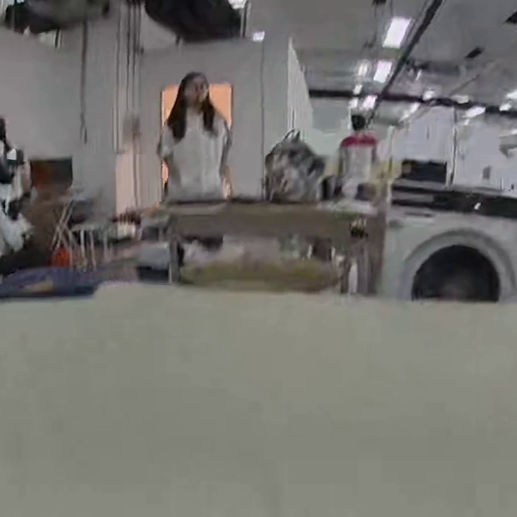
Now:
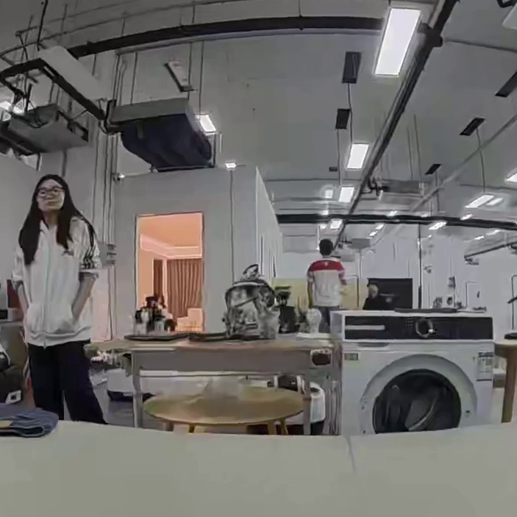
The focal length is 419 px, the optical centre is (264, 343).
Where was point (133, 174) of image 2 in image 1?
[158, 46]
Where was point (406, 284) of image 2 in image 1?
[439, 168]
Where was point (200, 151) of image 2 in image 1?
[229, 22]
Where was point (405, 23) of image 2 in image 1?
out of view
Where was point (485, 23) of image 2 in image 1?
out of view
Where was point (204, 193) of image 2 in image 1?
[233, 64]
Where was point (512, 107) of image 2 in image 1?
out of view
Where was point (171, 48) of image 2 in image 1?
out of view
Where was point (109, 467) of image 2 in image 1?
[159, 321]
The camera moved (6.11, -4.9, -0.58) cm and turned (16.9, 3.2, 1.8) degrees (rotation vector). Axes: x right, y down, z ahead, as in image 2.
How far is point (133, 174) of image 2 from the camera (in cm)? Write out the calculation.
In image 1: (158, 46)
Lens distortion: too large to triangulate
Depth ≈ 657.9 cm
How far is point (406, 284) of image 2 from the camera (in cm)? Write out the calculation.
In image 1: (439, 168)
Lens distortion: too large to triangulate
Depth ≈ 793.5 cm
